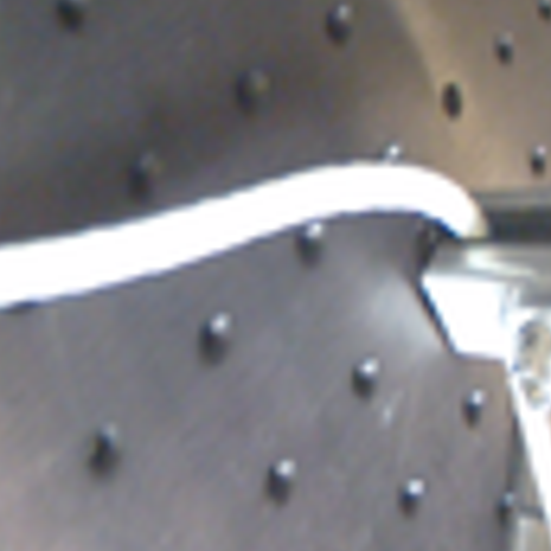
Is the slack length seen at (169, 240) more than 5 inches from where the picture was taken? no
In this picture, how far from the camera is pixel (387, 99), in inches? 5.5 inches, roughly.
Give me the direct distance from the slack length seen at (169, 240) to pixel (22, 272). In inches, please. The distance is about 0.9 inches.
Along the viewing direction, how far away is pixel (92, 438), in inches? I'd estimate 4.1 inches.
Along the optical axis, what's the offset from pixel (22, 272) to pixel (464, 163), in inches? Close to 2.4 inches.
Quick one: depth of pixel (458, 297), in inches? Looks like 5.2 inches.
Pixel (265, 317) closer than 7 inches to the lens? yes
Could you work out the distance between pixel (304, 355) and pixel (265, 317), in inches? About 0.4 inches, straight-line.
